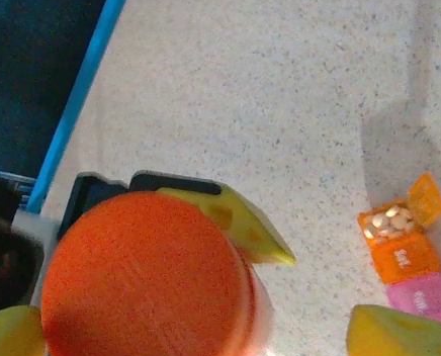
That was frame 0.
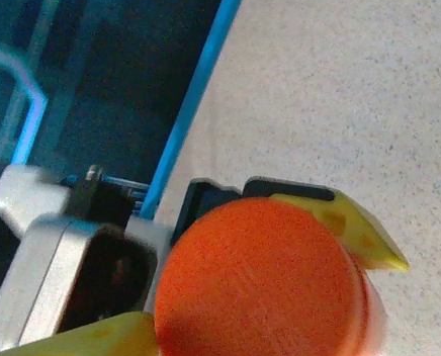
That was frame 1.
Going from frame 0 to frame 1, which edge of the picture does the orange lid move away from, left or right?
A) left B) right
A)

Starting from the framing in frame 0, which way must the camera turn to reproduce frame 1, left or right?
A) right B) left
B)

